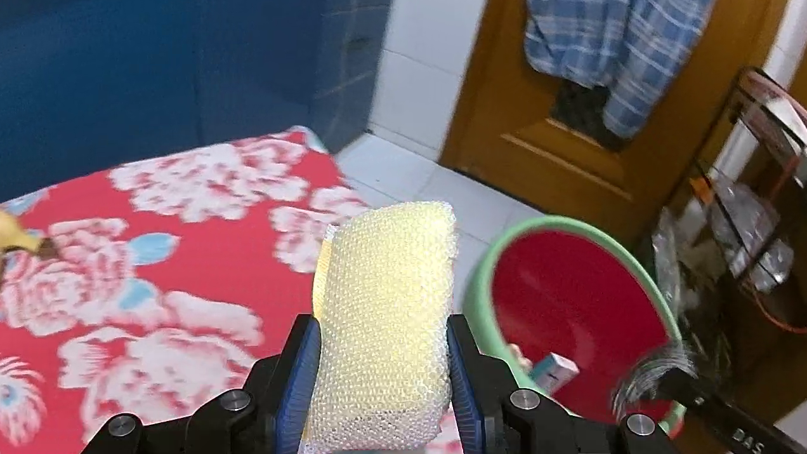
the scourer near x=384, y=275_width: 3.8 cm
